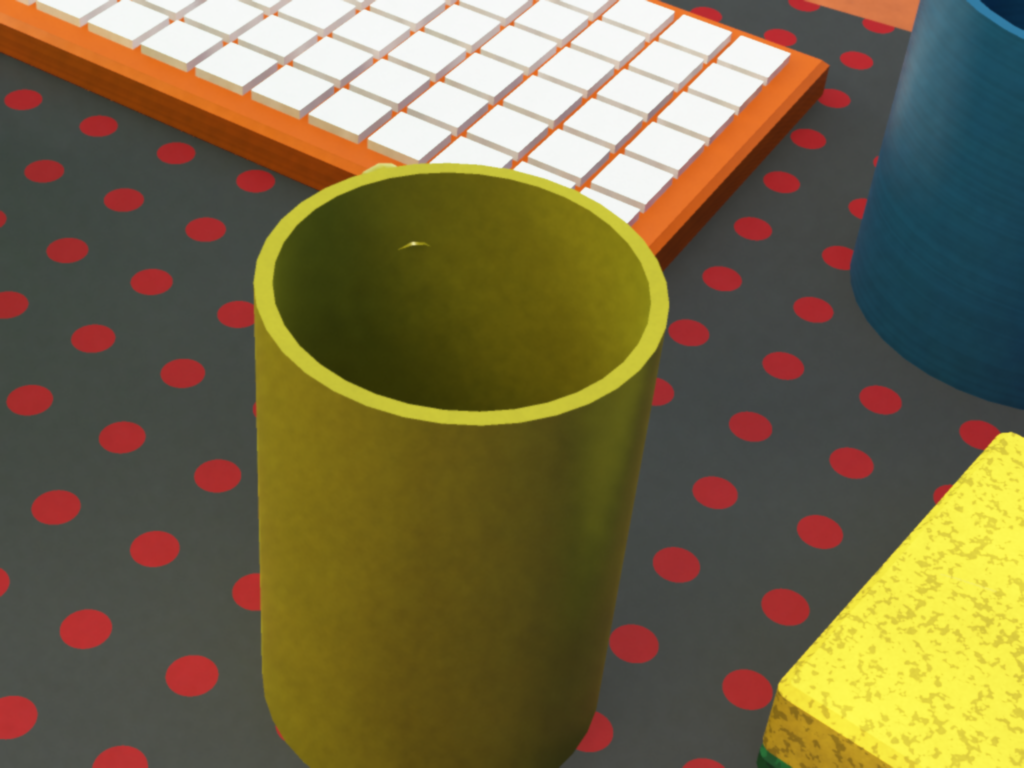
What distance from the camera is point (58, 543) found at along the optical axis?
1.225 feet

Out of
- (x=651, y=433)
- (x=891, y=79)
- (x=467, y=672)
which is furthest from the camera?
(x=891, y=79)

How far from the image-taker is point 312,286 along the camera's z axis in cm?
31.2

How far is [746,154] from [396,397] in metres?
0.173

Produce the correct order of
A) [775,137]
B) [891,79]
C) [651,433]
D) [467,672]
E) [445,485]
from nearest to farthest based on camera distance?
[445,485]
[467,672]
[651,433]
[775,137]
[891,79]

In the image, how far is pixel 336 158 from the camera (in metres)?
0.463

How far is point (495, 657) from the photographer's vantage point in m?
0.303

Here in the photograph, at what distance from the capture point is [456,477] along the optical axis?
27.2cm

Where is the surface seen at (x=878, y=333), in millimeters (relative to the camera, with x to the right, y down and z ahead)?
(93, -13, 447)

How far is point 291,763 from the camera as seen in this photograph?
33.7 centimetres

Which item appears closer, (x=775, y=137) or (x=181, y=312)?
(x=181, y=312)

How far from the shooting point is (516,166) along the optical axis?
0.465m

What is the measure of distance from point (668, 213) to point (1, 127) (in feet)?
0.606

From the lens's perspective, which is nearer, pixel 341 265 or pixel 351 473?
pixel 351 473

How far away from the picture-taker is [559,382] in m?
0.336

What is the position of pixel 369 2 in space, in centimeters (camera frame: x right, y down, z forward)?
(-4.2, -11.2, 52.0)

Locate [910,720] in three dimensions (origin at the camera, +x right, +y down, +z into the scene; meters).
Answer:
(0.073, 0.062, 0.323)

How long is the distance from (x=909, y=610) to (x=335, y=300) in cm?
12.6

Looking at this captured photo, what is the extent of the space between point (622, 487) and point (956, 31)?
0.157m

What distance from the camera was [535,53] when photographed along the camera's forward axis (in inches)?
19.78

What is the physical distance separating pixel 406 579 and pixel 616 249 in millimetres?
68

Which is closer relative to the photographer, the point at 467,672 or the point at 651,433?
the point at 467,672

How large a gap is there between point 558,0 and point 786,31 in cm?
7.9
